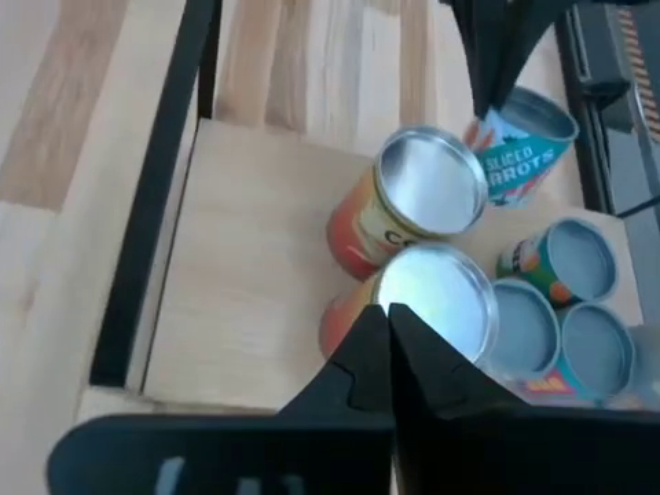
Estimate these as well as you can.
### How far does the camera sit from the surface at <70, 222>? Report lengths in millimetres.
That's 322 millimetres.

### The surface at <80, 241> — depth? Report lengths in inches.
About 12.6 inches from the camera.

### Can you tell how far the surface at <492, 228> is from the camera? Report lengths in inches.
Depth: 14.7 inches.

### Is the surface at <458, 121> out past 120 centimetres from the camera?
nope

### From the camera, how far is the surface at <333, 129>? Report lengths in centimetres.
Roughly 42.2 centimetres from the viewpoint.

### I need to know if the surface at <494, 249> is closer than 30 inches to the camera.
yep

